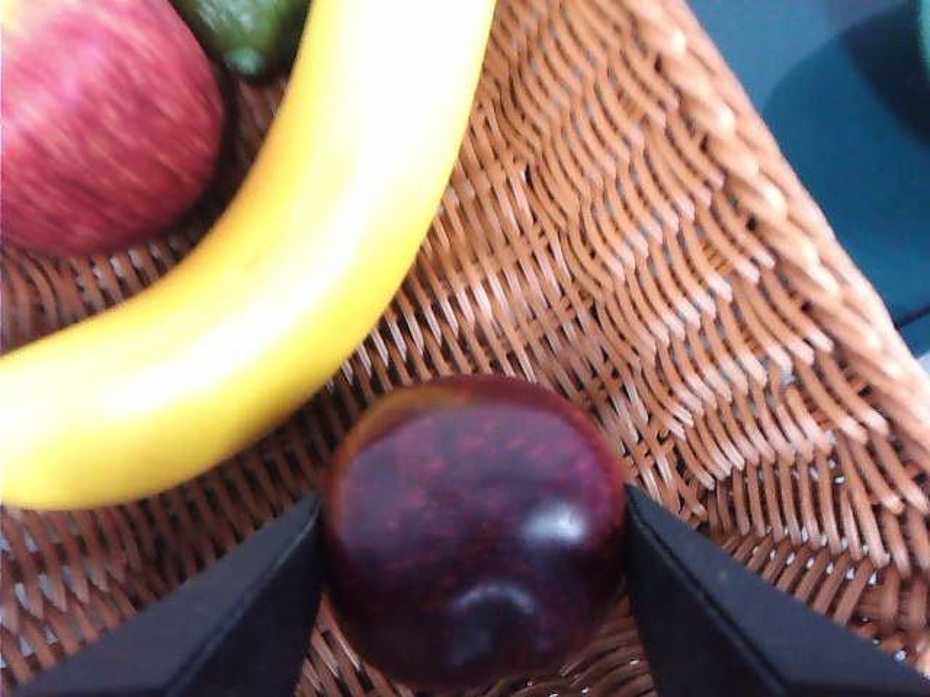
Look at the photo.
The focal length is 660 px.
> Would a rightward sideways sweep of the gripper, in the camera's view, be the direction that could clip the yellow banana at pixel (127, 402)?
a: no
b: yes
a
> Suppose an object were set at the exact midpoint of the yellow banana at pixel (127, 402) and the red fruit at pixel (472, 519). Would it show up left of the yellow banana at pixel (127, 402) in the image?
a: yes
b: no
b
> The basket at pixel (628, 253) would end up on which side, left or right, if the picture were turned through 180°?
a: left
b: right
a
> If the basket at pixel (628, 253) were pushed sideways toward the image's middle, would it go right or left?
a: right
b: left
b
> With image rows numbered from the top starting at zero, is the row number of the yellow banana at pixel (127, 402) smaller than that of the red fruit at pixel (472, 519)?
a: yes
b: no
a
